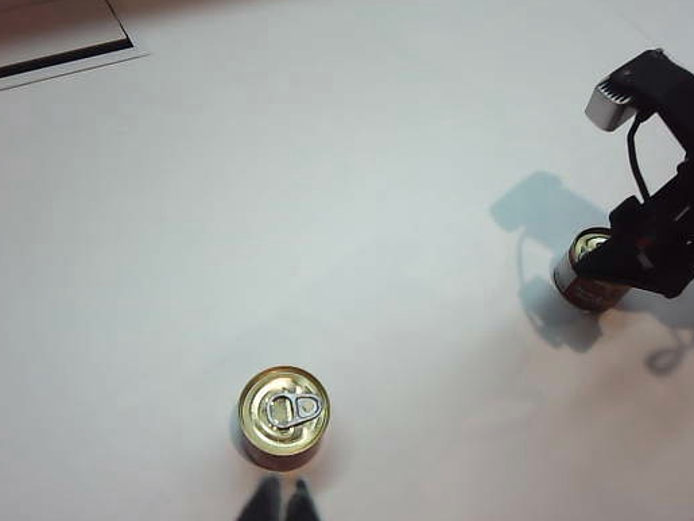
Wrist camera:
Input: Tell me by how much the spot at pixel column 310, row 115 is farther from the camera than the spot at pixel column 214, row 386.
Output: 14.9 centimeters
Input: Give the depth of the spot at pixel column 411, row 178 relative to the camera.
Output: 52.2 centimeters
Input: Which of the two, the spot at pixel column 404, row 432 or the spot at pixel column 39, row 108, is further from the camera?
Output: the spot at pixel column 39, row 108
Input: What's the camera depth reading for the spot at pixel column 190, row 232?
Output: 46.3 centimeters
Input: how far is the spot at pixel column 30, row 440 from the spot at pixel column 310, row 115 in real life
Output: 33.8 centimeters
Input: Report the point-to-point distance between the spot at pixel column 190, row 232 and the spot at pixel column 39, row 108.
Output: 18.1 centimeters
